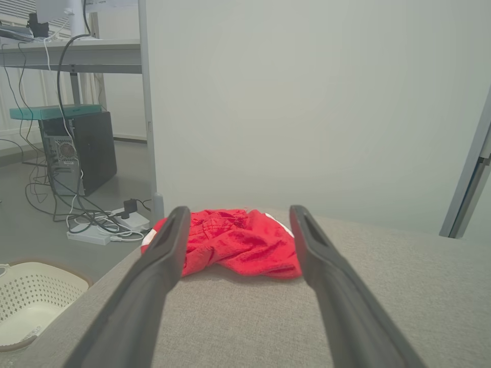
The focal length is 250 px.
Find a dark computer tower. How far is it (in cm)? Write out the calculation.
Pixel: (90, 127)
Edges: (74, 116), (85, 195)
Size in pixels = √((85 − 74)² + (195 − 116)²) = 80 px
True size ≈ 45.4 cm
Distance = focal length × true size / size in pixels = 250 × 45.4 / 80 = 141.9 cm
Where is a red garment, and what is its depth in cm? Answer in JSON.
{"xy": [240, 240], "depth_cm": 33.2}
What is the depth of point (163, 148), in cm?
88.5
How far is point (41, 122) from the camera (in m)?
1.316
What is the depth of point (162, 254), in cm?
7.8
